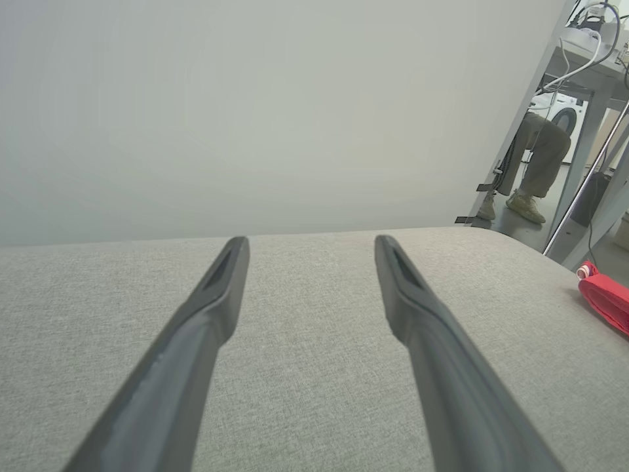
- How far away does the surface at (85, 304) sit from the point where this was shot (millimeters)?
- Maybe 257 millimeters.
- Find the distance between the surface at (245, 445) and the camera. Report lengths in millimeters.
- Approximately 192 millimeters.
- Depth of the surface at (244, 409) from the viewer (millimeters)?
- That's 210 millimeters.
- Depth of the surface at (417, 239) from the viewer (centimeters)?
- The depth is 52 centimeters.
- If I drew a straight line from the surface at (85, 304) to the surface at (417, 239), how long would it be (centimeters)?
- Around 44 centimeters, point to point.
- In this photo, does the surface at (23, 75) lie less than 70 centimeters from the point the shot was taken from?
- yes
